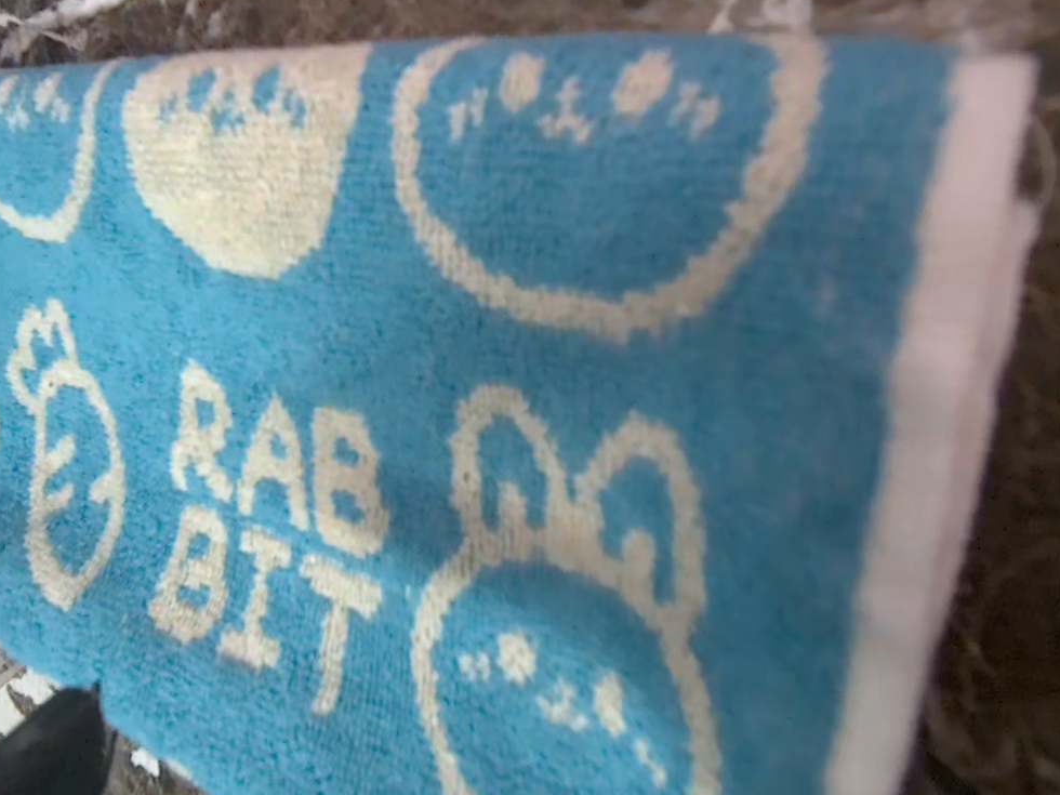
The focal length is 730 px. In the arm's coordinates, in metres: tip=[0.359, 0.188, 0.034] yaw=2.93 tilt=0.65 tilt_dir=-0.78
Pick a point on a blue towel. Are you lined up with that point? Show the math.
Blue towel: pixel (468, 371)
Spot straight below the gripper: (509, 657)
Offset right in the image ≈ -0.006 m
Offset up in the image ≈ 0.041 m
Image right, in the arm's axes = (cos(yaw), sin(yaw)) = (cos(2.93), sin(2.93)) = (-0.978, 0.210)
Image up, in the arm's axes = (-sin(yaw), cos(yaw)) = (-0.210, -0.978)
Move = offset right * image right + offset up * image up = -0.006 * (-0.978, 0.210) + 0.041 * (-0.210, -0.978) = (-0.003, -0.041) m
Goal = tip + move = (0.359, 0.188) + (-0.003, -0.041) = (0.356, 0.147) m
Distance to move = sqrt((-0.003)^2 + (-0.041)^2) = 0.041 m
Lined up (within 0.02 m)? 0.041 >= 0.02, so no
